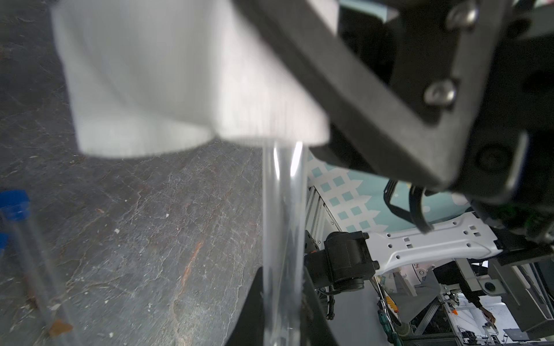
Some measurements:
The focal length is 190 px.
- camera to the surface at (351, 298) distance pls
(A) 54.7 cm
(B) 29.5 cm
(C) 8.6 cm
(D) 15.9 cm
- (A)
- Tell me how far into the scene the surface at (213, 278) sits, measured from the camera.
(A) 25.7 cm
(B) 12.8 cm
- (A)
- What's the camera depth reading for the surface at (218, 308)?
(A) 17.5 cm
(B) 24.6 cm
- (B)
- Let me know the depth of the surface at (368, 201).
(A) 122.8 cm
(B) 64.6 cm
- (B)
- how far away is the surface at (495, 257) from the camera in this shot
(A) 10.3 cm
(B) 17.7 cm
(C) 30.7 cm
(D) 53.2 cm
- (C)
